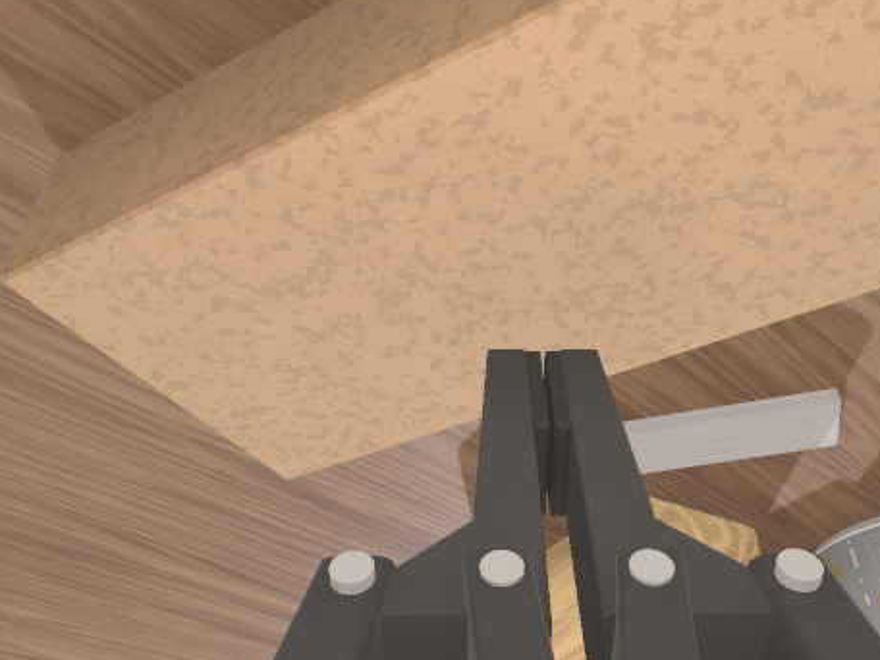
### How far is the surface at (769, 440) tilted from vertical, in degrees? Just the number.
90

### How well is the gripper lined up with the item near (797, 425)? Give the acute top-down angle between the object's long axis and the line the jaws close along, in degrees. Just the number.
15

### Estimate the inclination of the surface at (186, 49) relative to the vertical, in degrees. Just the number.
90

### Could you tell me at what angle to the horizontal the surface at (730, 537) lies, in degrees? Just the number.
90

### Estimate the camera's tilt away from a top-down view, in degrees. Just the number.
50

